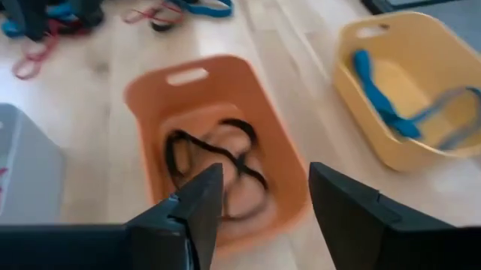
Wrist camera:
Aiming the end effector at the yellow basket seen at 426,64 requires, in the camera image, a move up.
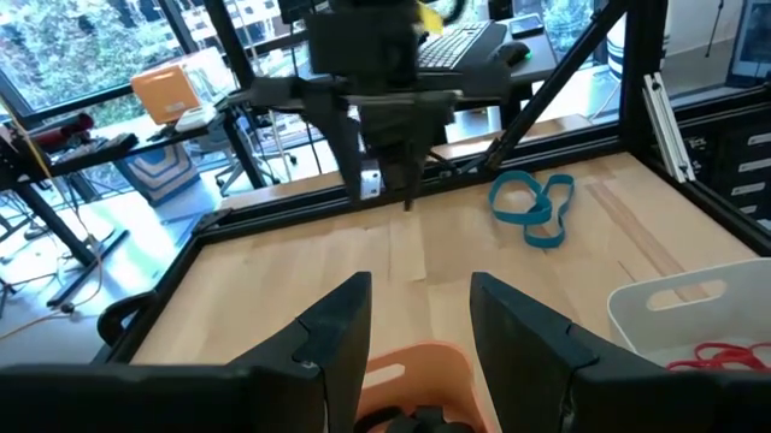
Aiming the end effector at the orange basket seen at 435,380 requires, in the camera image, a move down.
